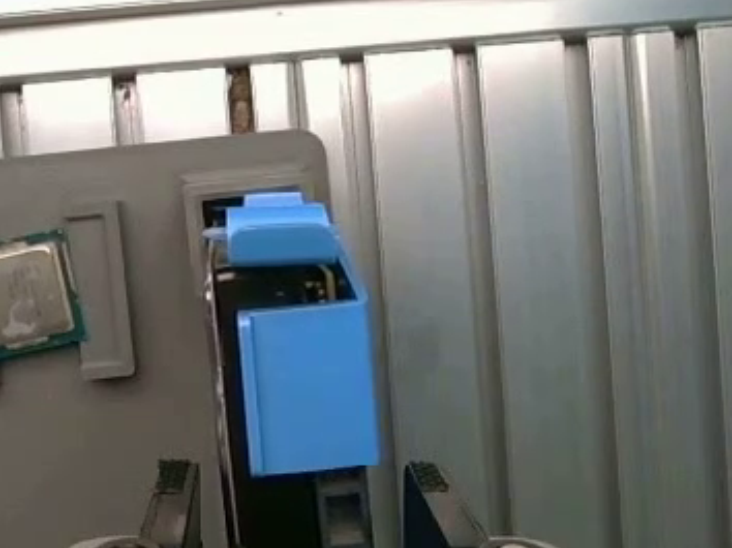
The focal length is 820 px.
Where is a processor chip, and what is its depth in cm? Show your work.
Position in the image: (19, 292)
Opposite edges: (9, 240), (32, 349)
Apparent size = √((32 − 9)² + (349 − 240)²) = 111 px
Actual size ≈ 3.6 cm
Distance from the camera = focal length × actual size ÷ apparent size = 820 × 3.6 ÷ 111 = 26.6 cm
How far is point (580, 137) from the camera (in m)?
0.289
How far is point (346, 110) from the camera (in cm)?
28.7
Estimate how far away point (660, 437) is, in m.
0.291
